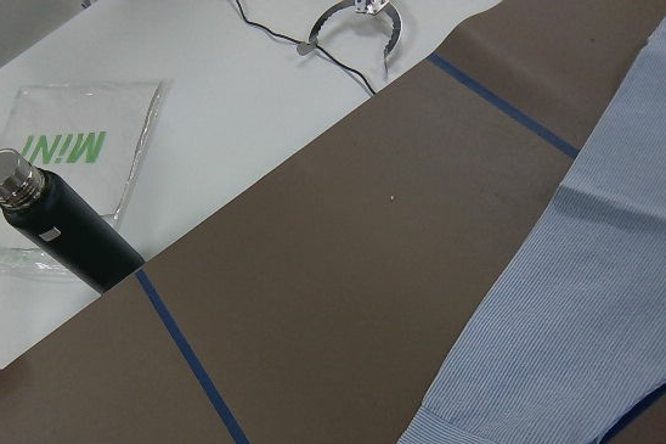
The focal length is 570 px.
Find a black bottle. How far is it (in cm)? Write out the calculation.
Position in the image: (40, 206)
Opposite edges: (34, 242), (78, 197)
Size in pixels = √((78 − 34)² + (242 − 197)²) = 63 px
True size ≈ 6.5 cm
Distance = focal length × true size ÷ size in pixels = 570 × 6.5 ÷ 63 = 58.8 cm
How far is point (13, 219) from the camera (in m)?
0.56
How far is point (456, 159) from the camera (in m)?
0.56
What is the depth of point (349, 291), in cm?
52.6
